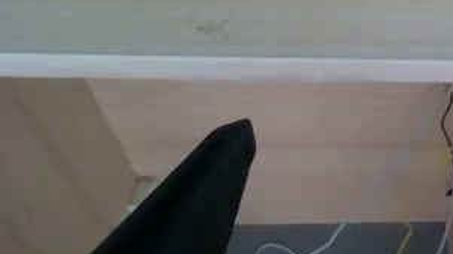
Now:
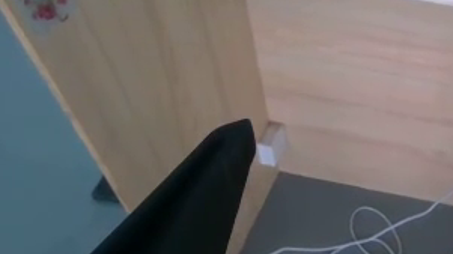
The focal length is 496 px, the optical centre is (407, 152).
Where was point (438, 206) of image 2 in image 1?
[345, 227]
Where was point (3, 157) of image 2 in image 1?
out of view
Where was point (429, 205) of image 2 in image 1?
[335, 228]
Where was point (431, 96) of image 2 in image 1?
[309, 122]
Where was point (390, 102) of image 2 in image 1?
[267, 135]
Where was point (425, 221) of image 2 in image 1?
[334, 246]
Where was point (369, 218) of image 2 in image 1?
out of view
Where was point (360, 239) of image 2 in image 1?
out of view
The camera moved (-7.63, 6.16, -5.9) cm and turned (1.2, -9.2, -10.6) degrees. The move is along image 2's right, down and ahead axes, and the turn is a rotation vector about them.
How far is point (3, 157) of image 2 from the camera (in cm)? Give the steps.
In image 1: out of view, so can't triangulate
Depth by eye ≈ 143.3 cm
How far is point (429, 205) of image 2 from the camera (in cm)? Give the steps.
In image 1: (335, 228)
Lens distortion: small
With the camera's turn undone = (335, 228) rotated by (-1.2, 9.2, 10.6) degrees = (401, 230)
Parallax in x = 401 - 429 = -28 px
Pixels from centre = 401 - 407 = -6 px
Depth = (focal length * move right - pixels from centre * move ahead) / parallax = (496 * (-7.63) - (-6) * (-5.9)) / (-28) = (-3784.48 - 35.4) / (-28) = -3819.88 / (-28) = 136.4 cm
